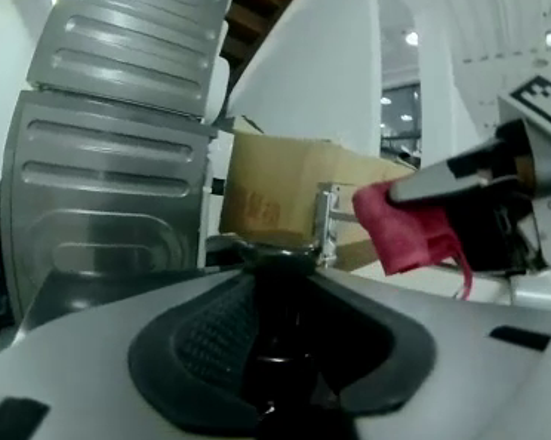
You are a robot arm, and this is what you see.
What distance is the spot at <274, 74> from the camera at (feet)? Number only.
5.0
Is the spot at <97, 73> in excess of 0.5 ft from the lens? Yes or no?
Yes.
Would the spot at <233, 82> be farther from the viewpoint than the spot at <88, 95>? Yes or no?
Yes.
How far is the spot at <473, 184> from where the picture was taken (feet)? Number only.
0.4
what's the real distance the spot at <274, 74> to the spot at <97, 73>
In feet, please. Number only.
4.9
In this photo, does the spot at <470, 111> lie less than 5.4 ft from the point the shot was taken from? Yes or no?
No.
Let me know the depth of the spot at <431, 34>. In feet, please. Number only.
4.0
